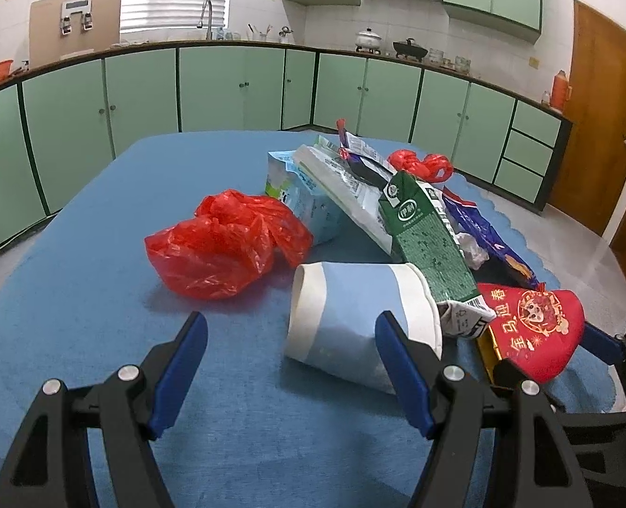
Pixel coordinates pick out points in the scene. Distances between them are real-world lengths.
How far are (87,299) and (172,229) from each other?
92 mm

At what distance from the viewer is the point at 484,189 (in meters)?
1.889

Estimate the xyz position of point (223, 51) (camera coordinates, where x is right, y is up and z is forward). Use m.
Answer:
(-0.523, 1.228, 1.365)

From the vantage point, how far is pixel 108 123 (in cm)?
105.1

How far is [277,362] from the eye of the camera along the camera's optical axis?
0.495ft

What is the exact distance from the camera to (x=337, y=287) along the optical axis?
140mm

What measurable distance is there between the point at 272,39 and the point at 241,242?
9.527 feet

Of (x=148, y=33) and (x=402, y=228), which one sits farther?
(x=148, y=33)

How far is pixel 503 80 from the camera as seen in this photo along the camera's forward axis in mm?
1752

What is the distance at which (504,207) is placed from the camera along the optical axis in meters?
1.690

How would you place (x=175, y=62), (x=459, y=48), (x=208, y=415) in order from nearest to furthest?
(x=208, y=415) → (x=175, y=62) → (x=459, y=48)

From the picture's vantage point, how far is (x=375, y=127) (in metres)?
2.179

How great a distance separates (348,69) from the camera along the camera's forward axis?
202.8 cm

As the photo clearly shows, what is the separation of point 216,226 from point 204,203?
30 mm

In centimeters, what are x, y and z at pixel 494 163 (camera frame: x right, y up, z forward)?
(136.1, 65.5, 175.8)

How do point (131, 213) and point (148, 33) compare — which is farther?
point (148, 33)

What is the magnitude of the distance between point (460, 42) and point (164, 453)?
2932 millimetres

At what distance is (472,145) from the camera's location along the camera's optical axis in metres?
1.797

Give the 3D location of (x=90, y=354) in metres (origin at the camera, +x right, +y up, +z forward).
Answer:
(-0.136, -0.064, 0.131)

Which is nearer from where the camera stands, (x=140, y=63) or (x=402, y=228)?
(x=402, y=228)

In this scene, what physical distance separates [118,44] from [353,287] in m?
1.711

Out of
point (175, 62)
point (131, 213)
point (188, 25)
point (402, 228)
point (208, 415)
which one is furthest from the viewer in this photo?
point (188, 25)

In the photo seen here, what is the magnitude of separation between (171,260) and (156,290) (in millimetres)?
39
